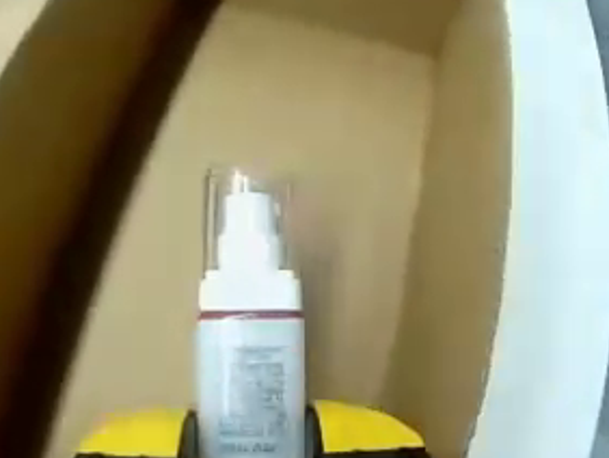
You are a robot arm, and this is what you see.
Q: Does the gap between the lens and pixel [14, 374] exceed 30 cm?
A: No.
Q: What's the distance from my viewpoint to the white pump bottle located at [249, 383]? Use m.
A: Close to 0.108 m.
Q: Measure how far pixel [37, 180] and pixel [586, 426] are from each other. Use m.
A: About 0.276 m.
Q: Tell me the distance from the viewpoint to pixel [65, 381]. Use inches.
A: Close to 6.5 in.
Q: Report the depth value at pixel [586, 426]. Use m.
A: It's roughly 0.187 m from the lens.
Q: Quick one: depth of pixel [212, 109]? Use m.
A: 0.212 m.
